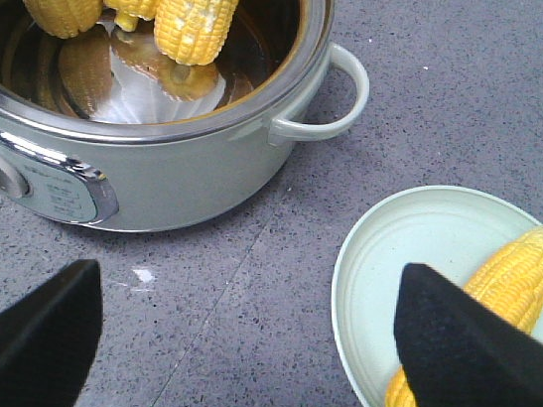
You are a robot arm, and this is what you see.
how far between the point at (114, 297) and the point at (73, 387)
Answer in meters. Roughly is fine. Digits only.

0.24

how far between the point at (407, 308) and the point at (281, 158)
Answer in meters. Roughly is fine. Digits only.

0.22

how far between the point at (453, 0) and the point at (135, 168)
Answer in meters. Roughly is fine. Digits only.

0.43

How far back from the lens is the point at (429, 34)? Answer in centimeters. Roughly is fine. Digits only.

49

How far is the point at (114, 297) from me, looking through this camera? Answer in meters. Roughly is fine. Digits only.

0.33

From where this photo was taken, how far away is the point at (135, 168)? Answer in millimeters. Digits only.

250

